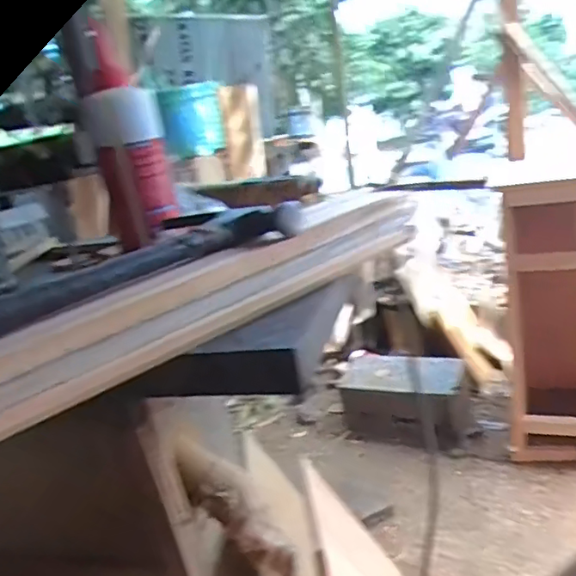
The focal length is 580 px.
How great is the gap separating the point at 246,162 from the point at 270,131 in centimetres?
59.5

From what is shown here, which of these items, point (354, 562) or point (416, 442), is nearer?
point (354, 562)

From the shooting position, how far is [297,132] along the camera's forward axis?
2395 mm

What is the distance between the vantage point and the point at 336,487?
1798 mm

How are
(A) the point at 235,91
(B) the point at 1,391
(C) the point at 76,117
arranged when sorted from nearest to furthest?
(B) the point at 1,391 → (C) the point at 76,117 → (A) the point at 235,91

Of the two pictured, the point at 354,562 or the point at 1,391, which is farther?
the point at 354,562

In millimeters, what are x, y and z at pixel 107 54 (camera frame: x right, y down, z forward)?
(-770, -998, 2471)

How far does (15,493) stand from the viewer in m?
0.953

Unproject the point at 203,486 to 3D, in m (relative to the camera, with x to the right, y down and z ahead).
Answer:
(-0.102, 0.239, 0.696)

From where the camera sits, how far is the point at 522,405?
155.2cm

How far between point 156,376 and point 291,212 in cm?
26.5

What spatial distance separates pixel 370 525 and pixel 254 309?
3.844 ft

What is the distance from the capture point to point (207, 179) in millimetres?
2237

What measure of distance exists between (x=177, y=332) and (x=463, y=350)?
5.608ft

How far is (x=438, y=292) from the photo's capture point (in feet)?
7.261

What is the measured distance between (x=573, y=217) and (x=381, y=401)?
0.781 meters

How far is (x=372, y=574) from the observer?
103.1 centimetres

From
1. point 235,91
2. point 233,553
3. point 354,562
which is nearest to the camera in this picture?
point 233,553

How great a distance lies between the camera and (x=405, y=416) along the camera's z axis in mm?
1815

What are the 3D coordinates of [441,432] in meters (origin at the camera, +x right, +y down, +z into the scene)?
(0.463, 0.437, 1.741)

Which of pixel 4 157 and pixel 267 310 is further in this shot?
pixel 4 157

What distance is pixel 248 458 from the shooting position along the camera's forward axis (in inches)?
35.10

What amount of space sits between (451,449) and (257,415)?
0.855 m
